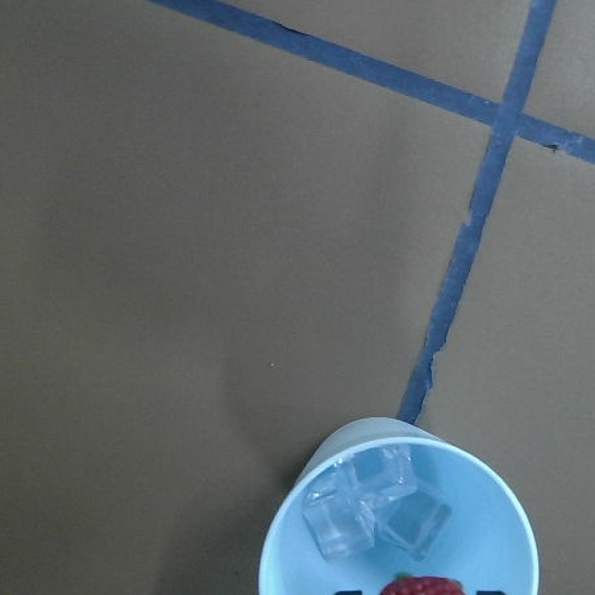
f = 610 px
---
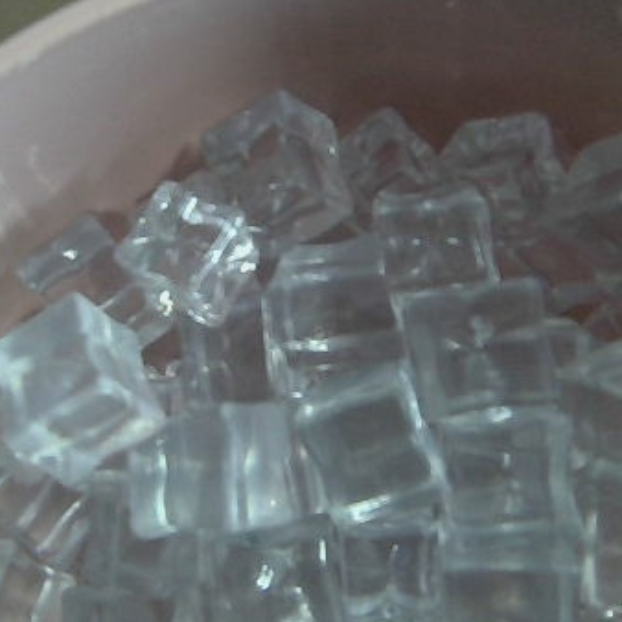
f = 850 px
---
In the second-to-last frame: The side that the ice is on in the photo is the right.
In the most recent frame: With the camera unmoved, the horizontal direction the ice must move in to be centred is right.
